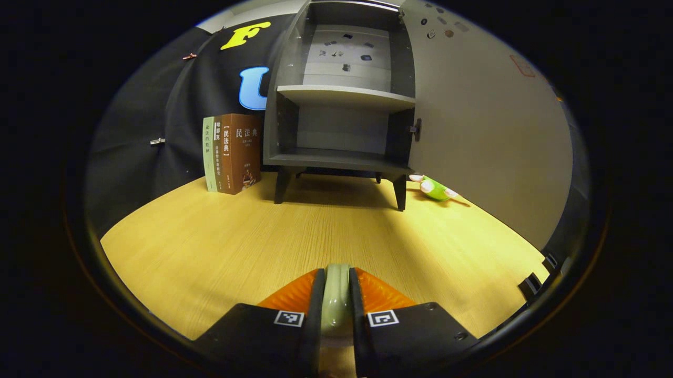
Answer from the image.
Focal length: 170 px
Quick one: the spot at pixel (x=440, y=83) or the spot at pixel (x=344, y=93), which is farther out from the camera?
the spot at pixel (x=344, y=93)
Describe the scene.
A small dark-framed cabinet stands open and mostly empty on a light wooden tabletop, with thick books to its left and a green and white item to its right. Black fabric with colourful letters hangs behind, and a gripper with orange parts holds a pale green object in the foreground.
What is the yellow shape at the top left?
It's a yellow letter F.
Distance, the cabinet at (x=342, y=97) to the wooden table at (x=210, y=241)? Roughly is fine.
47 cm
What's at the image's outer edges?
Dark fisheye vignetting
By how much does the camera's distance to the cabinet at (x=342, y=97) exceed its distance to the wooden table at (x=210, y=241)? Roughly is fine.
12 cm
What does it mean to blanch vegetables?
Boil briefly, then chill in ice water
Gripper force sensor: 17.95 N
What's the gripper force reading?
17.95 N
